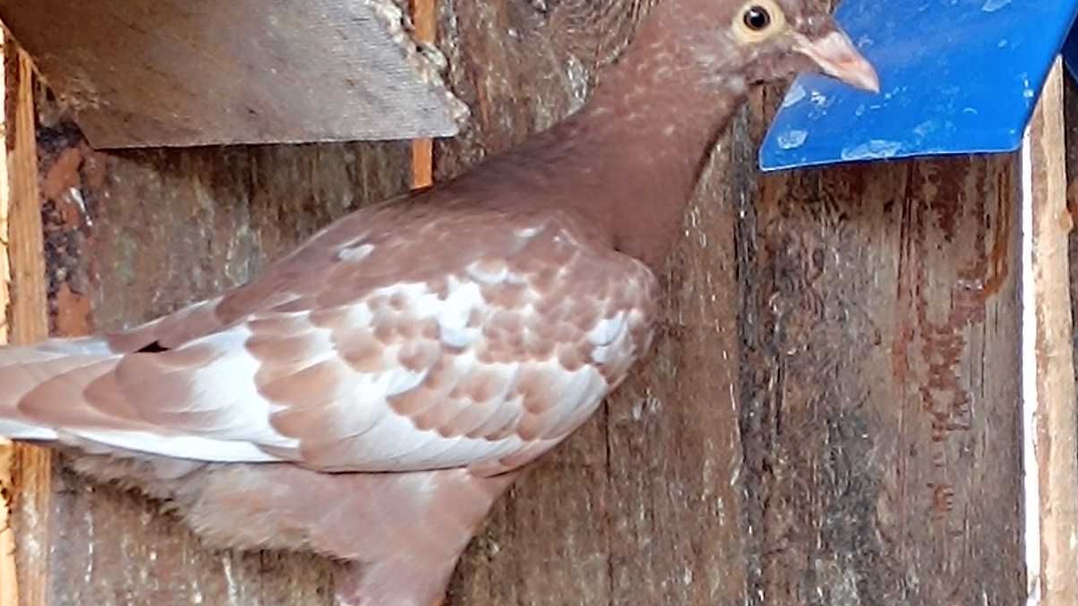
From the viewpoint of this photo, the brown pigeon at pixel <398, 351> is 57 in away.
